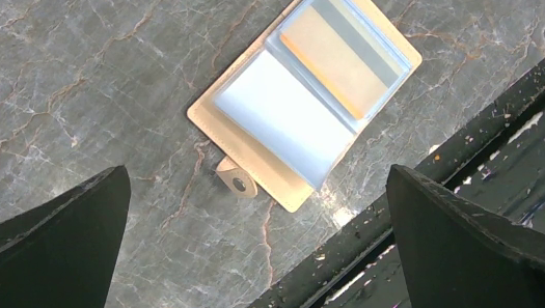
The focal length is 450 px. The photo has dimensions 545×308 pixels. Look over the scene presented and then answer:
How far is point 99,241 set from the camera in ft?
0.397

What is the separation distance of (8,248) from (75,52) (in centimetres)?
23.5

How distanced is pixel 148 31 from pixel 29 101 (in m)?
0.088

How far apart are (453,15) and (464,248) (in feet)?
1.035

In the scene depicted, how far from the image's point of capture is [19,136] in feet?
0.914

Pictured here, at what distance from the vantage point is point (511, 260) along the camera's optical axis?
0.257 feet

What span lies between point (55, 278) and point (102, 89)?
21.7 centimetres

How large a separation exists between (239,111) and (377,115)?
11.2cm

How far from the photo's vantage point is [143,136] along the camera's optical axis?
0.980 feet

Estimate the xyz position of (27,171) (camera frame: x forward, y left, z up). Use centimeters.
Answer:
(28.0, 15.5, -1.1)

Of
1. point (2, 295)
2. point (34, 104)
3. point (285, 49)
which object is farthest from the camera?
point (285, 49)

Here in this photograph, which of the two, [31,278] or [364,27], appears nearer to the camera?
[31,278]

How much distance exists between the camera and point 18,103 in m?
0.277

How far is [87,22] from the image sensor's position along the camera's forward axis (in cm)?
28.7

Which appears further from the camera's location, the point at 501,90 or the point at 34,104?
the point at 501,90

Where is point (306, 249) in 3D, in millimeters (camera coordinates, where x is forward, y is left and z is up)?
(332, -24, -68)

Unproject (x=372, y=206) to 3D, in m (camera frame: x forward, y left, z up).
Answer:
(0.348, -0.076, -0.040)

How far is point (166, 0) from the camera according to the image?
30.0 centimetres

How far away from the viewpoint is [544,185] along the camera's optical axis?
1.264 feet

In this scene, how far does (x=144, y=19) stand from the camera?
0.972ft

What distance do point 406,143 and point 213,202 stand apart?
0.155 metres

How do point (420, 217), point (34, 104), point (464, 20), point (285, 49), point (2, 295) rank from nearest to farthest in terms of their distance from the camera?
point (2, 295), point (420, 217), point (34, 104), point (285, 49), point (464, 20)

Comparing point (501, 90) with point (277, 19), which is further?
point (501, 90)
